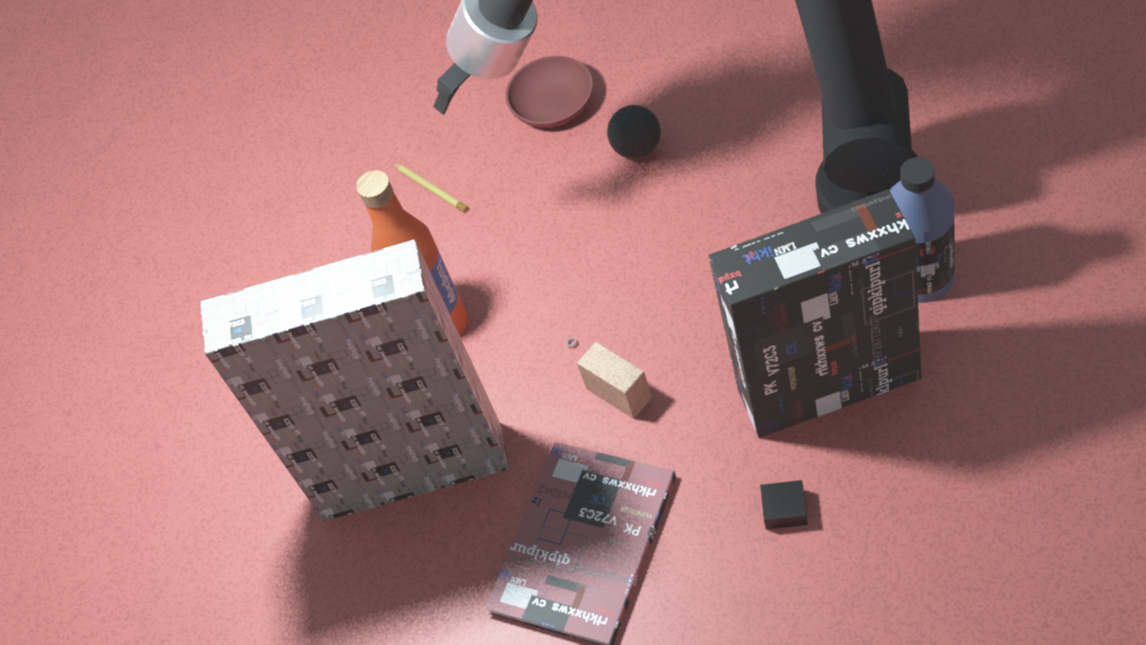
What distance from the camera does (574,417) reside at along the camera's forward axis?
5.211 ft

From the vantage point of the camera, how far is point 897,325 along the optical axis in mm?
1450

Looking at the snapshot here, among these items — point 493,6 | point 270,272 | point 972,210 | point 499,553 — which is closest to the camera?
point 493,6

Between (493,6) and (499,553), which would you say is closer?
(493,6)

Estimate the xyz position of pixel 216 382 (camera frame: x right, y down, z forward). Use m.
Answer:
(-0.367, 0.062, 1.696)

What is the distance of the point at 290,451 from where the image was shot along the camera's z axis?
1470 mm

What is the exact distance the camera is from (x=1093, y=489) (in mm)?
1443

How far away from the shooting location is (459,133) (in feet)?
5.970

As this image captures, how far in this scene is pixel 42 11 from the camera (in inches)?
81.54

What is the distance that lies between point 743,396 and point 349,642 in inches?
16.78

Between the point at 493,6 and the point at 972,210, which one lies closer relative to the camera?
the point at 493,6

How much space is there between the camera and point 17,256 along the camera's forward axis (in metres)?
1.848

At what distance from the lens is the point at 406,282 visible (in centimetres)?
133.0

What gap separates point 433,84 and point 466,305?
31.5 centimetres

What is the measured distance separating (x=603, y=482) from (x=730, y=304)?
0.260 metres

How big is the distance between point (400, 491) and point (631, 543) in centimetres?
23.2

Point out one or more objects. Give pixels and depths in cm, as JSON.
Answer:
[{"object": "box", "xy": [615, 380], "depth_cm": 154.3}, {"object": "bottle", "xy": [928, 226], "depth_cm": 148.5}]

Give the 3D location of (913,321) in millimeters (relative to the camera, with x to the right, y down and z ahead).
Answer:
(300, -1, 1452)
